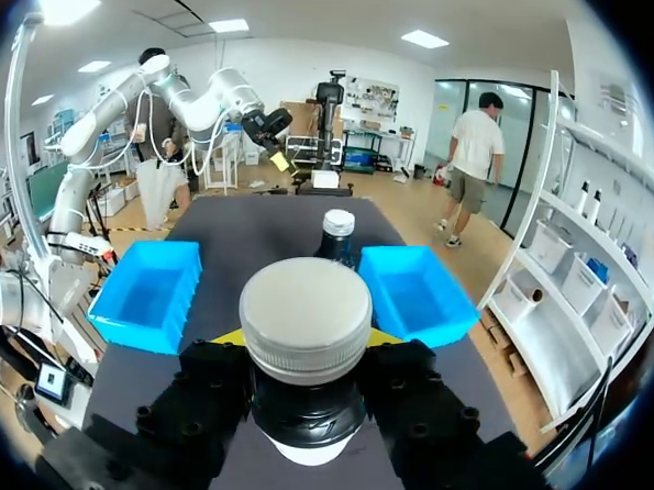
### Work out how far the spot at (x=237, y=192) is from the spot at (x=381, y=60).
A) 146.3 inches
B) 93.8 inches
A) 146.3 inches

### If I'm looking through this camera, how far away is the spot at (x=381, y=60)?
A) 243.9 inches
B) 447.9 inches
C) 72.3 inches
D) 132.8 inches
D) 132.8 inches

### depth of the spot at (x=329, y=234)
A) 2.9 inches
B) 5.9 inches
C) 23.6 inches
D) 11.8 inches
D) 11.8 inches

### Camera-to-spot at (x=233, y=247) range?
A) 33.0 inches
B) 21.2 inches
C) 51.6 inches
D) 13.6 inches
B) 21.2 inches

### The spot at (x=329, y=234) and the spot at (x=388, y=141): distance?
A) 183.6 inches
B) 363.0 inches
A) 183.6 inches

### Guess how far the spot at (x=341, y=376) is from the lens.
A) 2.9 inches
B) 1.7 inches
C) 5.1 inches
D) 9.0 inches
A) 2.9 inches

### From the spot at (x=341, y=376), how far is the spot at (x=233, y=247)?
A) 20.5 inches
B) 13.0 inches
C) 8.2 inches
A) 20.5 inches

